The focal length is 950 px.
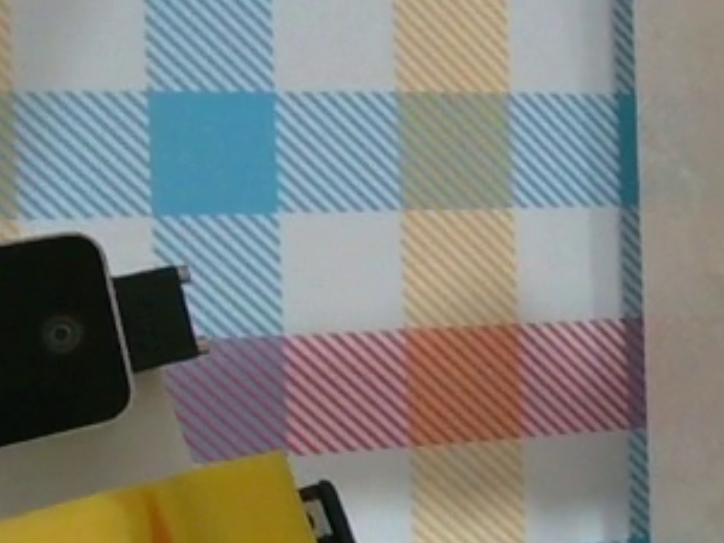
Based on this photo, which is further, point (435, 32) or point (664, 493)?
point (435, 32)

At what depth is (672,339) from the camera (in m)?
0.608

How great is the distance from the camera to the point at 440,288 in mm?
709

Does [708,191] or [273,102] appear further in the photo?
[273,102]

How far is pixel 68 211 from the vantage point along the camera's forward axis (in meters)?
0.679

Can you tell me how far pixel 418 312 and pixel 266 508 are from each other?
0.572 meters

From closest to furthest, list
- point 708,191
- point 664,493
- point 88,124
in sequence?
point 708,191
point 664,493
point 88,124

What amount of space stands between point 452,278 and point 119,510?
0.595 metres

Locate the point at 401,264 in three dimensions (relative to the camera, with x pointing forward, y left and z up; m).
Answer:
(0.706, -0.031, 0.005)

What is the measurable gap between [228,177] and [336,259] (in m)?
0.097

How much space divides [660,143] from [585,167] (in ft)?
0.354

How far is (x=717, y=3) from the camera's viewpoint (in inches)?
20.97

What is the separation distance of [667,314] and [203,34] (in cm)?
37.8

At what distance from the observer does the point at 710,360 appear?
0.558 meters

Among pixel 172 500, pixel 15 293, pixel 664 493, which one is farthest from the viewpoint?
pixel 664 493

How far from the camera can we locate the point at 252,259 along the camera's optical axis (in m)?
0.693

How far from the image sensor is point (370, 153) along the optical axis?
2.310 ft

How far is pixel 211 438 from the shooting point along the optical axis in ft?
2.260

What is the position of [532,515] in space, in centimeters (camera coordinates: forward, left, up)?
(71.7, -13.1, -18.7)

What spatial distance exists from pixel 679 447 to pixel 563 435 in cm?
12.6

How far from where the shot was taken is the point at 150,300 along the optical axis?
8.68 inches

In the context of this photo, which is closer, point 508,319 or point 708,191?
point 708,191

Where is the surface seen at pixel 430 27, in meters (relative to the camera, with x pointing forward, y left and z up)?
(0.710, -0.053, 0.182)
